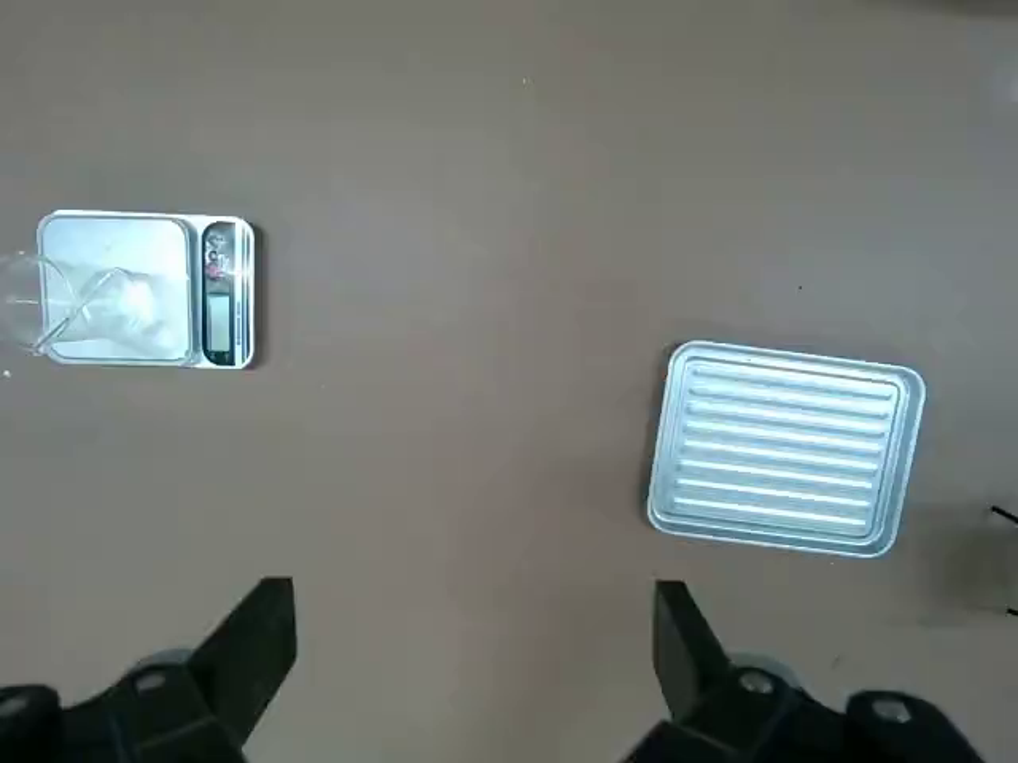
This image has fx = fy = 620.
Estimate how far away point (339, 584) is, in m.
0.656
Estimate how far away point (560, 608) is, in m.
0.654
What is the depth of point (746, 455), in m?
0.628
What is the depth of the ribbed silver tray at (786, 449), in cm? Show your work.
True span ≈ 25.6 cm
Opposite edges: (659, 433), (910, 466)
Apparent span = √((910 - 659)² + (466 - 433)²) = 253 px
Depth = focal length · true span / apparent span = 620 · 25.6 / 253 = 62.7 cm
